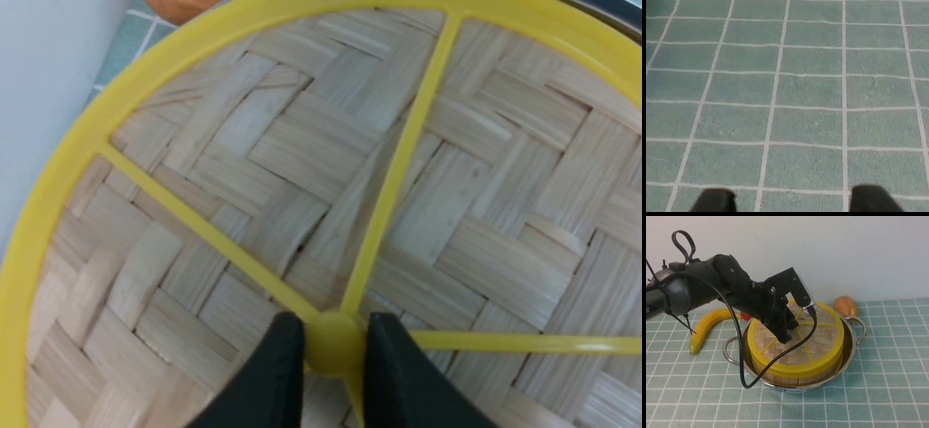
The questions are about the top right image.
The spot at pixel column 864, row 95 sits 43.4 centimetres from the camera.
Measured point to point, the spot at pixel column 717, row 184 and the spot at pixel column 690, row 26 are 19.0 centimetres apart.
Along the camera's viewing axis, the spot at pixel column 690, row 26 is 51.8 centimetres out.
